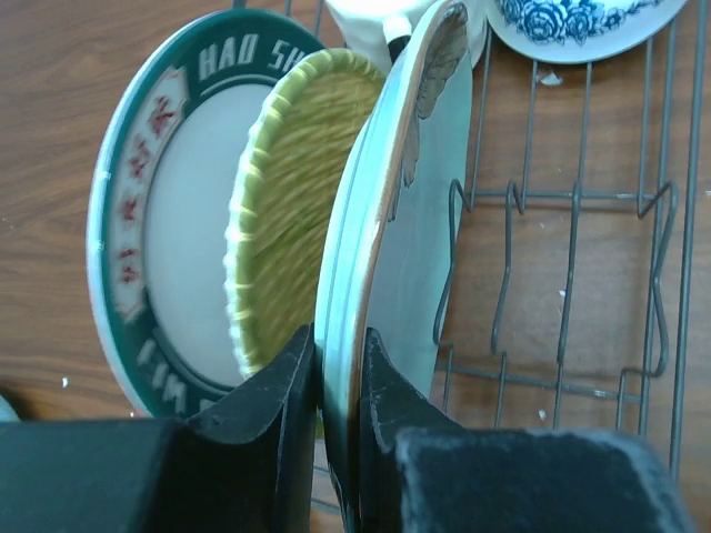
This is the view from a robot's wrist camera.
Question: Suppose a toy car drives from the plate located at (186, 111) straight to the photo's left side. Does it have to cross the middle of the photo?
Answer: No.

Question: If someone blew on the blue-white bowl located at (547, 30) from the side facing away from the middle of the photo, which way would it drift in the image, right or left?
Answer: Left.

